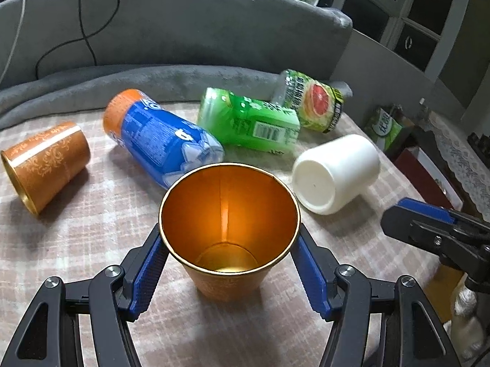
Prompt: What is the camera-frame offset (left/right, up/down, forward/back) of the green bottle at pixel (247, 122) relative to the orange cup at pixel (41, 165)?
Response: 17.7 centimeters to the right, 4.8 centimeters up, 10.6 centimeters forward

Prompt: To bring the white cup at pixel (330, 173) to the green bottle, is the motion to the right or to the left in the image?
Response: left

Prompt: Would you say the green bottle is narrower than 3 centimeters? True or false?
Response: false

